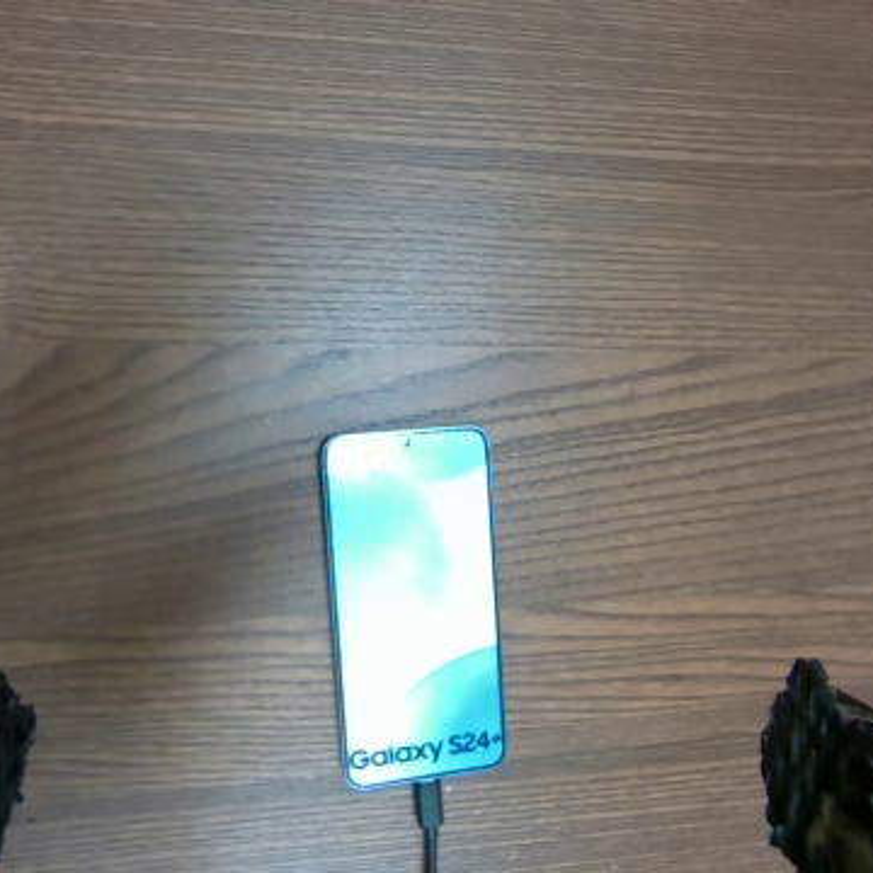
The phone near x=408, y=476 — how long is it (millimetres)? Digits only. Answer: 156
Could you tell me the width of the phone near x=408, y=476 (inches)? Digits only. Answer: 2.9
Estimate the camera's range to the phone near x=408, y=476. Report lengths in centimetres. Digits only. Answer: 34.8
